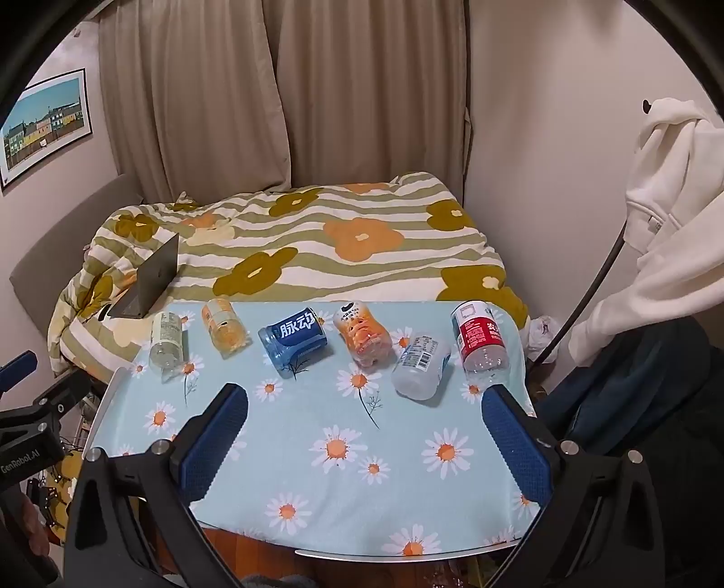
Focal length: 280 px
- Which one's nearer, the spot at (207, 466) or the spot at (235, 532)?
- In this photo, of the spot at (207, 466) and the spot at (235, 532), the one closer to the camera is the spot at (207, 466).
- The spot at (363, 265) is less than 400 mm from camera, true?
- No.
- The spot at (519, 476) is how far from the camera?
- The estimated depth of the spot at (519, 476) from the camera is 70 mm.
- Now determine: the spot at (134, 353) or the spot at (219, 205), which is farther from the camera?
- Looking at the spot at (134, 353) and the spot at (219, 205), the one further back is the spot at (219, 205).
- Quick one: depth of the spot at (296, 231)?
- The distance between the lens and the spot at (296, 231) is 994 mm.
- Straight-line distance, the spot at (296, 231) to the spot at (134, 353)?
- From the spot at (296, 231) to the spot at (134, 353) it is 739 mm.
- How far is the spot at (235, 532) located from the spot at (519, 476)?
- The segment joining the spot at (235, 532) and the spot at (519, 476) has a length of 326 mm.
